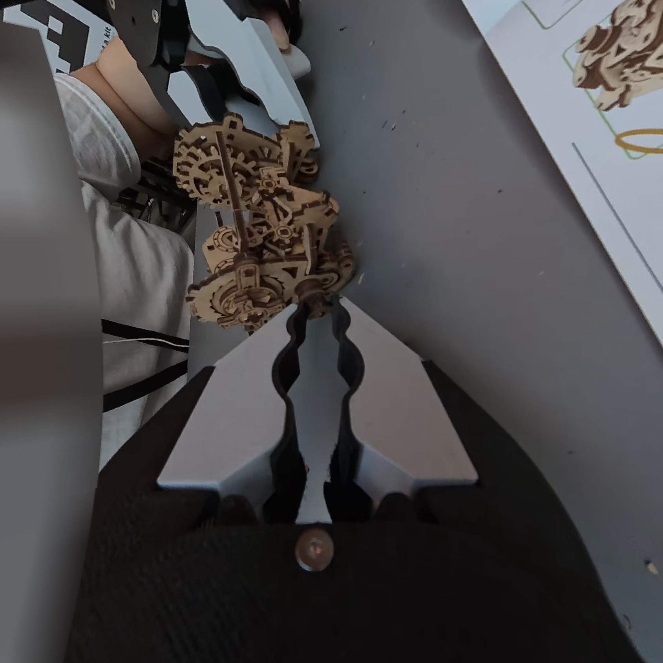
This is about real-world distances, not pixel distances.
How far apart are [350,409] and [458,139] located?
11.8 cm

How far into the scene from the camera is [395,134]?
0.15 m

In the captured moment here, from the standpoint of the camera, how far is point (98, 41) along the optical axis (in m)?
0.60

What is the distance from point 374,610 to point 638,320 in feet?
0.30

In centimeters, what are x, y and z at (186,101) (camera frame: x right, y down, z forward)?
(-9.3, -14.6, 19.7)

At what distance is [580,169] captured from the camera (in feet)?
0.30

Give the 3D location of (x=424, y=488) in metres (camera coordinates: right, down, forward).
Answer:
(0.018, 0.031, 0.064)

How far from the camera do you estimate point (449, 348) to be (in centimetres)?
11.9

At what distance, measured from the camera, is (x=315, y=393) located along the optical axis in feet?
0.55

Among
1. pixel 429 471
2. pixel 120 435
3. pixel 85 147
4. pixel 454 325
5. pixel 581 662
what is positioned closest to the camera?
pixel 581 662

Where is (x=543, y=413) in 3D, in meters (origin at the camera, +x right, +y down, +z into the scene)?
(0.062, 0.024, 0.095)

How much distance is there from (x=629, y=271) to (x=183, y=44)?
0.26 m

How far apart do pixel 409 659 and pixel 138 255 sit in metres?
0.37

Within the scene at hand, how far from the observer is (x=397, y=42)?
16.1cm

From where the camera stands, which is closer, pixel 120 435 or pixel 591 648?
pixel 591 648

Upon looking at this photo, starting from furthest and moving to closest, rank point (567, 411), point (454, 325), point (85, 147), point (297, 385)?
point (85, 147) > point (297, 385) > point (454, 325) > point (567, 411)

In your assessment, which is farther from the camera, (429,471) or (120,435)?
(120,435)

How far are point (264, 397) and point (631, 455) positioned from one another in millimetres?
92

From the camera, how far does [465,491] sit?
0.06 m

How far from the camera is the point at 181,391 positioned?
8.5 centimetres

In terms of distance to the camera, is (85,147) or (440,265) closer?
(440,265)

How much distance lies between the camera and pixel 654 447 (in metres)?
0.08

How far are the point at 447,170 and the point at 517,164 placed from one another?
0.088 feet
